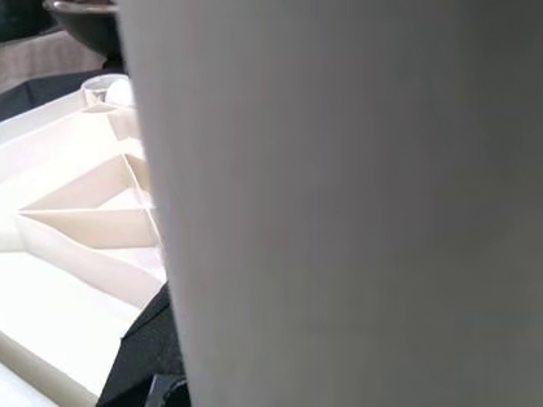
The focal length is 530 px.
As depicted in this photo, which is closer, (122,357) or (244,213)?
(244,213)

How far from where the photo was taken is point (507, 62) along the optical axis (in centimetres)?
4.1

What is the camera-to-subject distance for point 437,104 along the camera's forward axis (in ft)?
0.142

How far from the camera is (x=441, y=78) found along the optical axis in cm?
4.2

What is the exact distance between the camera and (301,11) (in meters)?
0.043

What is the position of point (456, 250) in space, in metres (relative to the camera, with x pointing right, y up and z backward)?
(0.017, -0.004, -0.049)

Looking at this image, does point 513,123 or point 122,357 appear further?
point 122,357

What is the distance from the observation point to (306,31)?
4.3cm

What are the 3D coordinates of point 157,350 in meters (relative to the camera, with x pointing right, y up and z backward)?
(-0.015, -0.019, -0.072)

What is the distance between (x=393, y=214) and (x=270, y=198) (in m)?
0.012

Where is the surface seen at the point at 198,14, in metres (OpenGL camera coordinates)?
(-0.007, 0.017, -0.046)

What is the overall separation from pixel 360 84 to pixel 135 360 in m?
0.049

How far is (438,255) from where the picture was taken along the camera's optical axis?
0.162ft

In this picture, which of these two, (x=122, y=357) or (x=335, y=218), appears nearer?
(x=335, y=218)

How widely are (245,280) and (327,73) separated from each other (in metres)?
0.024

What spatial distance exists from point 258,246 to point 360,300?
1.2cm

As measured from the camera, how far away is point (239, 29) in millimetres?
45

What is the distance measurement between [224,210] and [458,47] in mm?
27

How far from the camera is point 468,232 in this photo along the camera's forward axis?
0.048 m

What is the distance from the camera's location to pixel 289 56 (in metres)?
0.044
